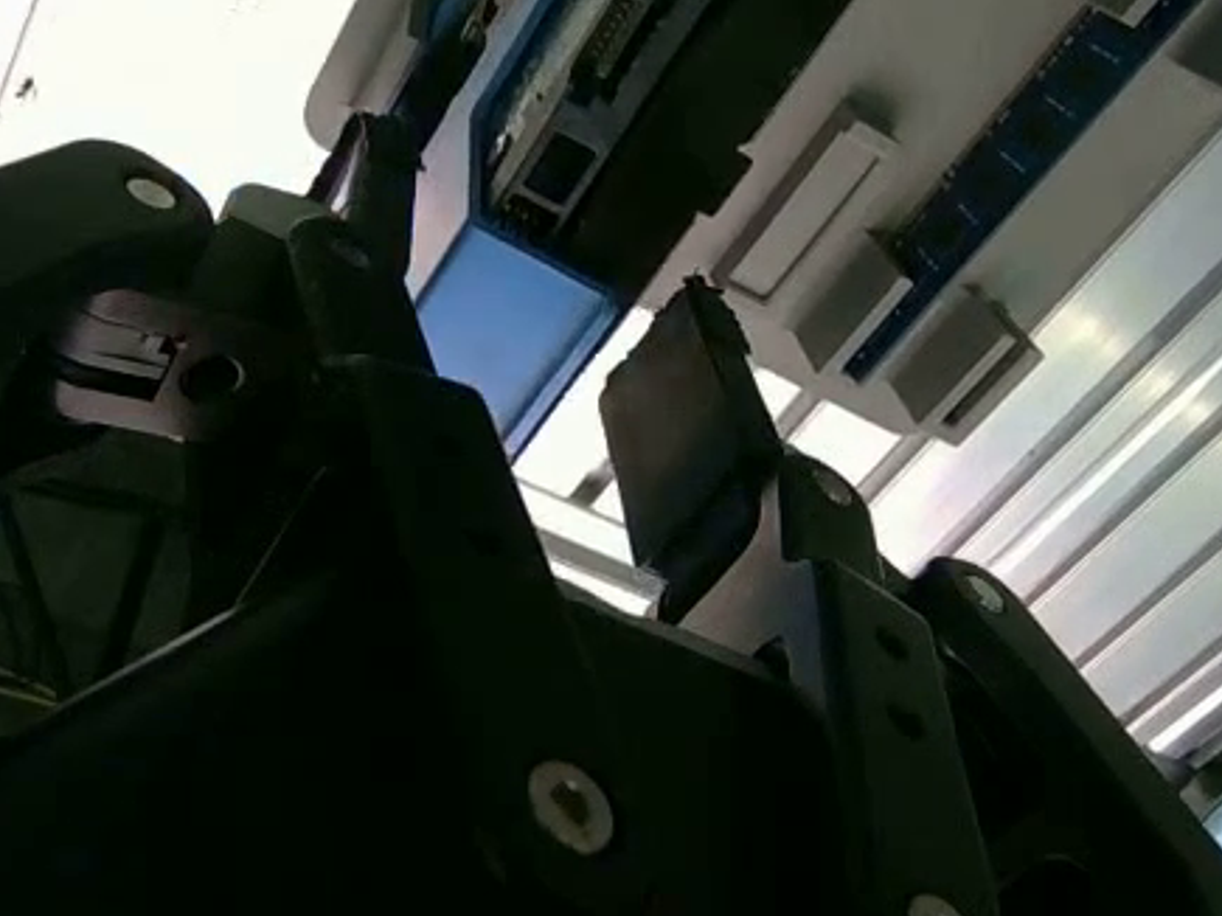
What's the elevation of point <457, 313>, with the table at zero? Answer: ~160 millimeters
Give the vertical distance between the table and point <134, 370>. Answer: ~193 millimeters
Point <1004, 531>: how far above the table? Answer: ~0 millimeters
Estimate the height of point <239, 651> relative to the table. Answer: ~226 millimeters
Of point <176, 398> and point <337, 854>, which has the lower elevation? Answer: Point <176, 398>
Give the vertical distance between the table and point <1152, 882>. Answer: ~227 millimeters
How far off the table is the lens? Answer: ~279 millimeters
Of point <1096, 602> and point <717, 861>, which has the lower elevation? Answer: Point <1096, 602>
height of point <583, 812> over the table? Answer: ~237 millimeters
